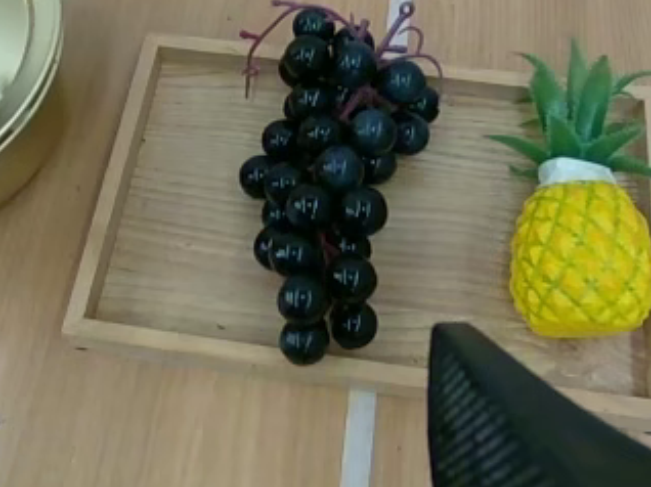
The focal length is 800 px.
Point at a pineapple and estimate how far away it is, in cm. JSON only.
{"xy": [582, 246], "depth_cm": 30.9}
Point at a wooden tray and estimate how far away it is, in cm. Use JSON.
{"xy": [172, 287], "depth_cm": 36.6}
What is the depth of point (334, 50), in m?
0.36
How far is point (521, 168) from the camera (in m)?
0.39
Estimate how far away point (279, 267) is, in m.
0.33
